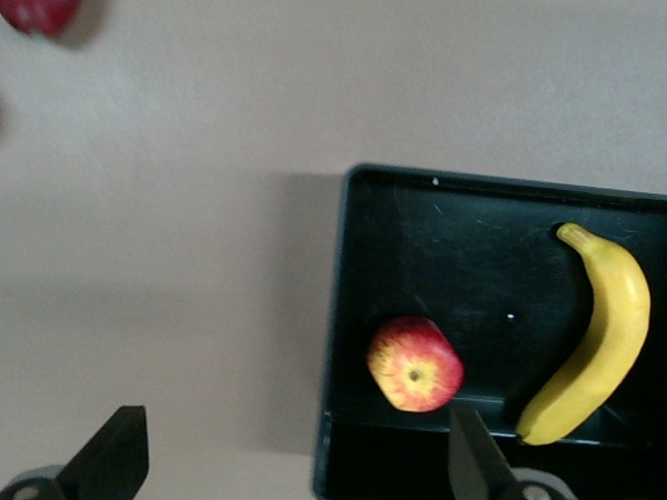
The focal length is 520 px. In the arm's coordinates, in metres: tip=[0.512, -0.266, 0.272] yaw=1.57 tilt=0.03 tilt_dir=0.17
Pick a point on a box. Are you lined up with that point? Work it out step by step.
Box: pixel (353, 448)
Where the gripper would land: (316, 274)
Error right in the picture ~ 0.027 m
Error up in the picture ~ -0.143 m
Picture right, in the arm's axes = (cos(yaw), sin(yaw)) = (cos(1.57), sin(1.57)) = (0.001, 1.000)
Picture up, in the arm's axes = (-sin(yaw), cos(yaw)) = (-1.000, 0.001)
Move = error right * picture right + error up * picture up = 0.027 * (0.001, 1.000) + (-0.143) * (-1.000, 0.001) = (0.143, 0.027) m
Target = tip + move = (0.512, -0.266) + (0.143, 0.027) = (0.655, -0.239) m
Distance to move = sqrt(0.143**2 + 0.027**2) = 0.146 m
Lined up (within 0.02 m)? 0.146 >= 0.02, so no
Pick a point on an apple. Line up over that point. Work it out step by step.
Apple: pixel (414, 366)
Where the gripper would land: (316, 274)
Error right in the picture ~ 0.073 m
Error up in the picture ~ -0.060 m
Picture right, in the arm's axes = (cos(yaw), sin(yaw)) = (cos(1.57), sin(1.57)) = (0.001, 1.000)
Picture up, in the arm's axes = (-sin(yaw), cos(yaw)) = (-1.000, 0.001)
Move = error right * picture right + error up * picture up = 0.073 * (0.001, 1.000) + (-0.060) * (-1.000, 0.001) = (0.060, 0.073) m
Target = tip + move = (0.512, -0.266) + (0.060, 0.073) = (0.572, -0.193) m
Distance to move = sqrt(0.060**2 + 0.073**2) = 0.094 m
Already lined up (within 0.02 m)? 0.094 >= 0.02, so no
